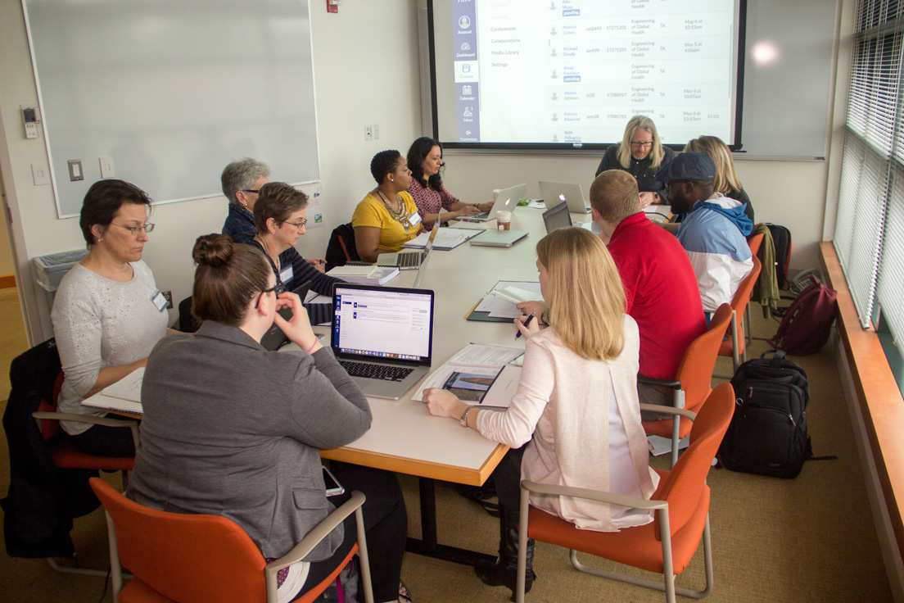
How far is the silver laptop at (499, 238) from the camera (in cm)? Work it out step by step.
Endpoints: (470, 242), (528, 234)
Real size ≈ 34.4 cm
Size in pixels = √((528 - 470)² + (242 - 234)²) = 59 px
Focal length ≈ 660 px
Depth = focal length × real size / size in pixels = 660 × 34.4 / 59 = 384.8 cm
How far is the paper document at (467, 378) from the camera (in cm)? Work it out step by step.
Endpoints: (424, 380), (517, 388)
Real size ≈ 28.6 cm
Size in pixels = √((517 - 424)² + (388 - 380)²) = 93 px
Depth = focal length × real size / size in pixels = 660 × 28.6 / 93 = 203.0 cm
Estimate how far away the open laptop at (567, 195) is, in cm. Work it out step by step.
Endpoints: (538, 182), (586, 213)
Real size ≈ 39.2 cm
Size in pixels = √((586 - 538)² + (213 - 182)²) = 57 px
Depth = focal length × real size / size in pixels = 660 × 39.2 / 57 = 453.9 cm
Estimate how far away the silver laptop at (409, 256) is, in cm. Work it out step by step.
Endpoints: (377, 264), (436, 233)
Real size ≈ 32.8 cm
Size in pixels = √((436 - 377)² + (264 - 233)²) = 67 px
Depth = focal length × real size / size in pixels = 660 × 32.8 / 67 = 323.1 cm
